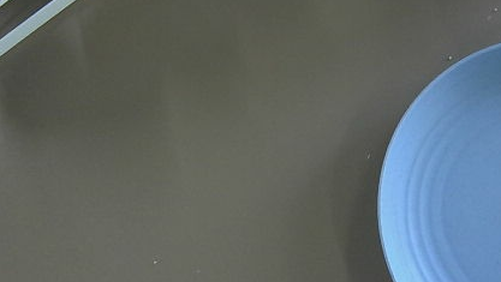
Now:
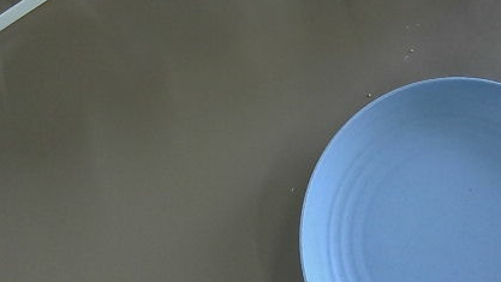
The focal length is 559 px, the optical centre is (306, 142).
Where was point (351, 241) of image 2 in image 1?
[430, 211]
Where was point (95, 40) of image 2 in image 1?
[169, 6]
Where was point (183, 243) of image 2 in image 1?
[258, 209]
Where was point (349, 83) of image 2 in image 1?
[427, 46]
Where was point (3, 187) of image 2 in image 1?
[83, 153]
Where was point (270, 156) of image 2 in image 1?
[345, 122]
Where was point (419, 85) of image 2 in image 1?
out of view
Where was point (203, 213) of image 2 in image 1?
[278, 179]
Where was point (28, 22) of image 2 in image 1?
out of view
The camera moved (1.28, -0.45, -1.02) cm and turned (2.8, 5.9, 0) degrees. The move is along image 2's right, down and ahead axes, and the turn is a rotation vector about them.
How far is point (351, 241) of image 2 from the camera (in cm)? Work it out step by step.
In image 1: (430, 211)
Lens distortion: small
Corrected for the turn = (430, 211) rotated by (-2.8, -5.9, 0) degrees = (371, 238)
Disparity in x = 371 - 351 = 20 px
Pixels from centre = 371 - 306 = 65 px
Depth = (focal length · move right - pixels from centre · move ahead) / disparity = (559 · 1.28 - 65 · (-1.02)) / 20 = (715.52 - (-66.3)) / 20 = 781.82 / 20 = 39.1 cm
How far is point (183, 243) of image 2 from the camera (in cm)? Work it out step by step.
In image 1: (258, 209)
Lens distortion: small
Corrected for the turn = (258, 209) rotated by (-2.8, -5.9, 0) degrees = (199, 238)
Disparity in x = 199 - 183 = 16 px
Pixels from centre = 199 - 306 = -107 px
Depth = (focal length · move right - pixels from centre · move ahead) / disparity = (559 · 1.28 - (-107) · (-1.02)) / 16 = (715.52 - 109.14) / 16 = 606.38 / 16 = 37.9 cm
